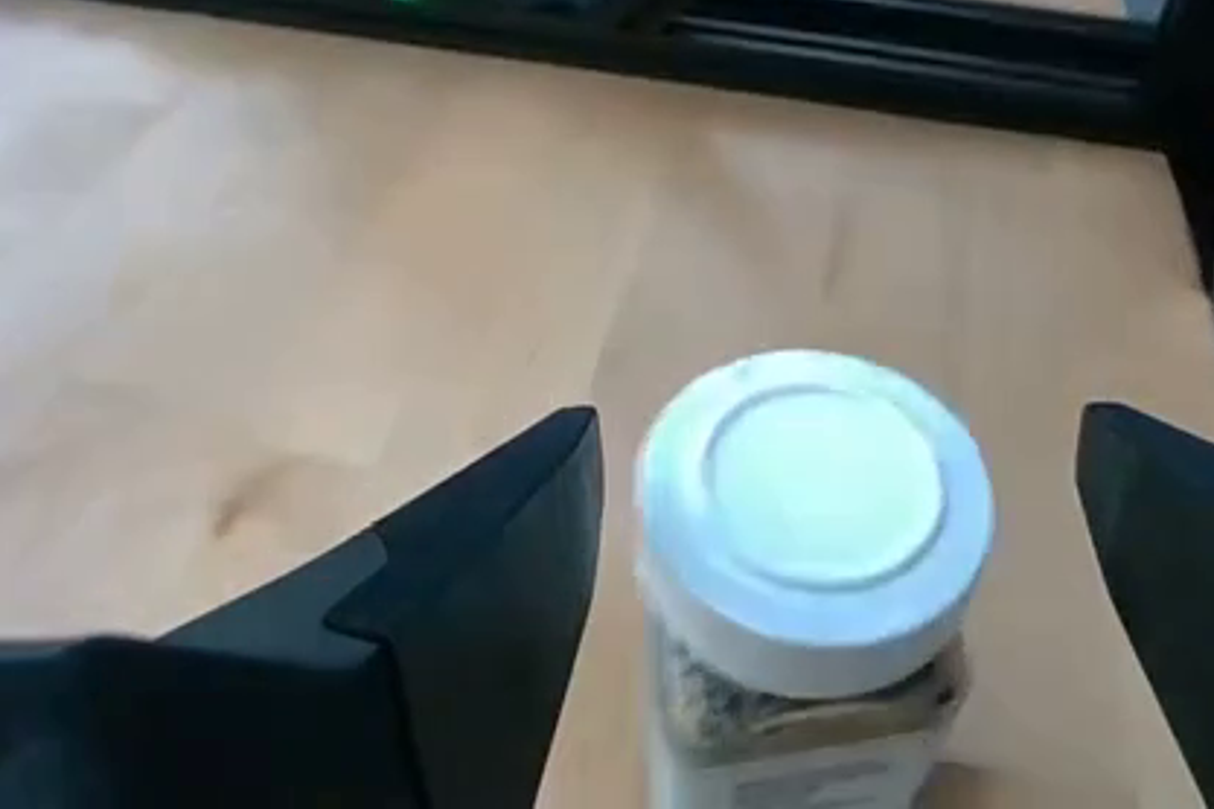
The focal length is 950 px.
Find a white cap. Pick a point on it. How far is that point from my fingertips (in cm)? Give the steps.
Where the fingertips would meet: pixel (831, 460), depth: about 11.0 cm
White cap: pixel (816, 501), depth: about 11.6 cm
Ahead = object depth - fingertip depth = 11.6 - 11.0 = 0.6 cm
Right of the fingertips: about -0.1 cm
Down from the fingertips: about 0.6 cm
Total distance = sqrt(ahead^2 + right^2 + down^2) = sqrt(0.6^2 + (-0.1)^2 + 0.6^2) = 0.9 cm
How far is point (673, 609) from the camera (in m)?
0.113
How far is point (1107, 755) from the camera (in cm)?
19.8
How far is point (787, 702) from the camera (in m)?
0.113
